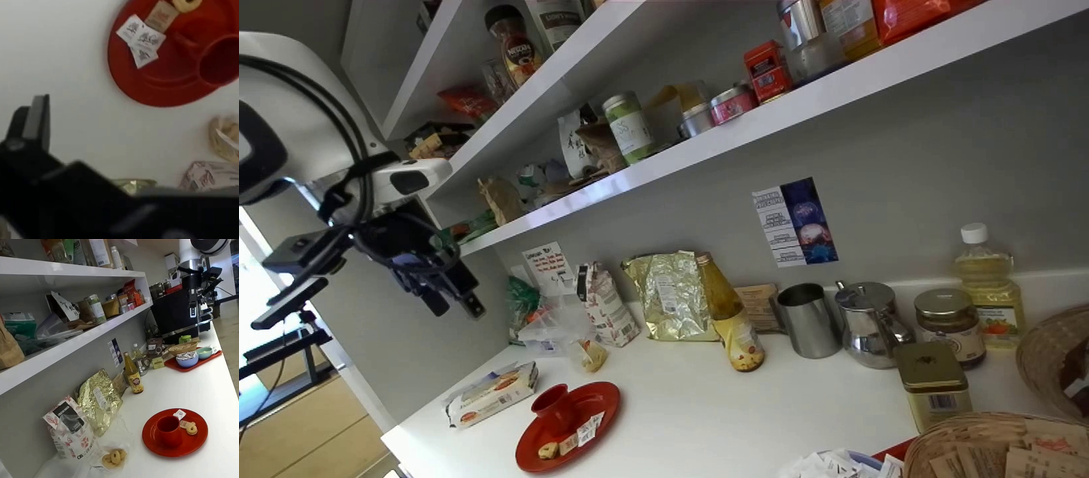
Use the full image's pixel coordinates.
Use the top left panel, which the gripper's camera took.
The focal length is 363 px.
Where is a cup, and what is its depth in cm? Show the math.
Location: (224, 61)
Endpoints: (200, 22), (236, 78)
Apparent size = sqrt((236 - 200)^2 + (78 - 22)^2) = 67 px
Physical size: about 10.7 cm
Distance from the camera = focal length * physical size / apparent size = 363 * 10.7 / 67 = 58.0 cm
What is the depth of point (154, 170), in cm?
76.4
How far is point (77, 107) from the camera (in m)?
0.644
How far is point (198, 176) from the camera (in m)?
0.743
